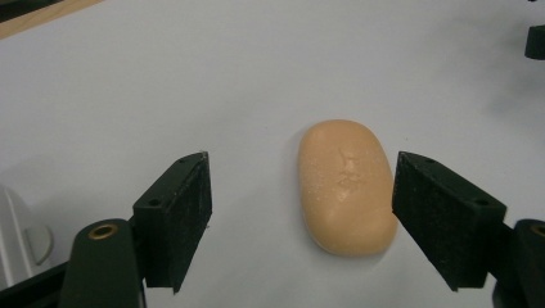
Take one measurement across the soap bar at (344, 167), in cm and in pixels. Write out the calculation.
Actual span ≈ 9.0 cm
Edge pixels: (340, 119), (353, 256)
Span in the image = √((353 - 340)² + (256 - 119)²) = 138 px
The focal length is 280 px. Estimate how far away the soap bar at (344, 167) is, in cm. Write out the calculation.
Depth = focal length × actual span / span in the image = 280 × 9.0 / 138 = 18.3 cm
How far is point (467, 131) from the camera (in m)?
0.215
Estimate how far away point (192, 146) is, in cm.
20.6
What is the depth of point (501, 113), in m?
0.225
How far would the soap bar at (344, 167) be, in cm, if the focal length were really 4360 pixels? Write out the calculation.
Depth = focal length × actual span / span in the image = 4360 × 9.0 / 138 = 284.3 cm
